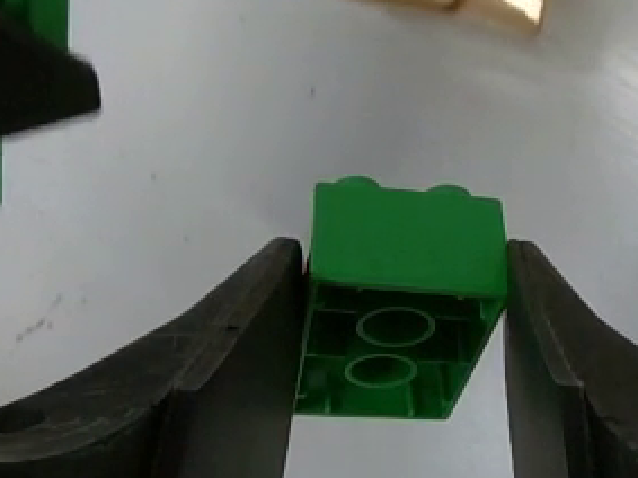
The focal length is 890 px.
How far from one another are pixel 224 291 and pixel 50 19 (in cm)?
12.6

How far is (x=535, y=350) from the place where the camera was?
97 mm

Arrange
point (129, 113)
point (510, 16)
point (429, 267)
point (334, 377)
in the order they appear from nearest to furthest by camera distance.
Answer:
point (429, 267) < point (334, 377) < point (510, 16) < point (129, 113)

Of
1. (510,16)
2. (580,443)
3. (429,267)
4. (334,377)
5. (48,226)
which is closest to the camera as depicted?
(580,443)

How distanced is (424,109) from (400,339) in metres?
0.19

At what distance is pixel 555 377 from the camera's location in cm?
8.6

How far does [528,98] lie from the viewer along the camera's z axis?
0.30 metres

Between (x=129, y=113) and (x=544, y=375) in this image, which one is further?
(x=129, y=113)

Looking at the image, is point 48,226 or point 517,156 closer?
point 517,156

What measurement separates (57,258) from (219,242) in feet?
0.35

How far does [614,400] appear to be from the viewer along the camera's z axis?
80 mm

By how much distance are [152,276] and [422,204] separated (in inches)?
11.50

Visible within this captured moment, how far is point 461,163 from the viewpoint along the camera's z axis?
320mm

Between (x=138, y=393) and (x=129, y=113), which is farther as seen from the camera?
(x=129, y=113)

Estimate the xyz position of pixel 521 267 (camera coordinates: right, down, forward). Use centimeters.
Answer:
(2.9, 0.4, 12.6)

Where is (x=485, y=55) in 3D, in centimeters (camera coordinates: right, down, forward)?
(6.1, -6.7, 31.3)

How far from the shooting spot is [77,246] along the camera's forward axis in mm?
448

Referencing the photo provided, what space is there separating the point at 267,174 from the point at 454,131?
0.09m

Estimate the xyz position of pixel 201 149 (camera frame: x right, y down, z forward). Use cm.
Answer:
(-5.1, -4.0, 39.8)

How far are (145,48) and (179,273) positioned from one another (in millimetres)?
107

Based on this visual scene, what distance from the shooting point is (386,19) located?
1.113 feet

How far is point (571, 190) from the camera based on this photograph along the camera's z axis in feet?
0.96

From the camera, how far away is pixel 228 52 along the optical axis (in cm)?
38.9
